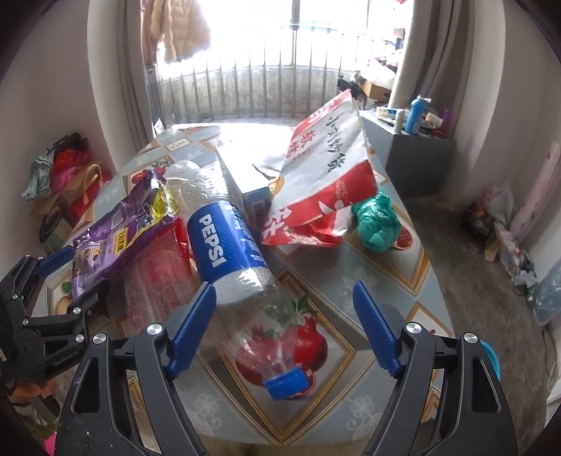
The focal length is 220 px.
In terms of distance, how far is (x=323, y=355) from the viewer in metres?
0.190

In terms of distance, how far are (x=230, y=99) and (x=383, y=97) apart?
1.530 m

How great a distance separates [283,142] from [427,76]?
1.160 metres

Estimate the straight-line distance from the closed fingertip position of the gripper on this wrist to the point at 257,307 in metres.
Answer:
0.044

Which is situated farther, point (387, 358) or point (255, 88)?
point (255, 88)

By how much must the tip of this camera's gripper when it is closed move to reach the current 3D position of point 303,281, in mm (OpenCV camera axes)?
(18, 24, 122)

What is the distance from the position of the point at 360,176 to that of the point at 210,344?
0.194 meters

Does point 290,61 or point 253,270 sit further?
point 290,61

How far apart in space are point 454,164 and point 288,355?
1445 millimetres

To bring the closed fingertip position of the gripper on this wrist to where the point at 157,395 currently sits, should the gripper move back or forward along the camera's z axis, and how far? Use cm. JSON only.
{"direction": "back", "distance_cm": 9.0}

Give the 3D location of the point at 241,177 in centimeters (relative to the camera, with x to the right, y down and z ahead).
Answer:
(-5.7, -6.7, 25.8)

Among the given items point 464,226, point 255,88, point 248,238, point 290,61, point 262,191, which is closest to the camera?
point 248,238

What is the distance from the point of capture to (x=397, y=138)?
78.8 centimetres

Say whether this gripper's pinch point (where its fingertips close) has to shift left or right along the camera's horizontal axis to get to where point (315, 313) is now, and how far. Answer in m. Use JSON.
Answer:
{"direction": "right", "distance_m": 0.030}

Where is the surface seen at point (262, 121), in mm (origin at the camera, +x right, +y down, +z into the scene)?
(-247, -1108, 1973)

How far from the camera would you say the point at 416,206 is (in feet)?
3.520

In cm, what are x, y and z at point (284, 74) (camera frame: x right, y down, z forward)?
(-3.1, -155.2, 174.1)

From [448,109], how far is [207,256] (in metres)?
1.563

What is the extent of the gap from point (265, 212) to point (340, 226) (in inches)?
3.78

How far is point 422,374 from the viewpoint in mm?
45

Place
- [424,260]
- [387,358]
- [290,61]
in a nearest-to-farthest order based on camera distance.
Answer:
[387,358]
[424,260]
[290,61]

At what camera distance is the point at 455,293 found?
0.698 meters

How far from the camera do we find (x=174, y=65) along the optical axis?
1529mm

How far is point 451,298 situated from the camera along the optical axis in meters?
0.686

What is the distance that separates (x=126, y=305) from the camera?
198mm

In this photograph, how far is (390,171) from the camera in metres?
0.914

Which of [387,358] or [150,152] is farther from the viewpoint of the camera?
[150,152]
